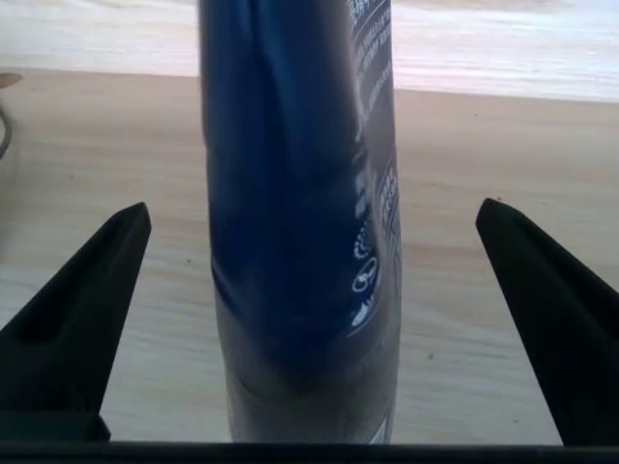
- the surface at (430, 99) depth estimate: 17 inches
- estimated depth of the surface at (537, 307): 4 inches
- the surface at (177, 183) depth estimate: 14 inches
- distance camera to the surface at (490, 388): 9 inches
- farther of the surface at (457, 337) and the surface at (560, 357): the surface at (457, 337)
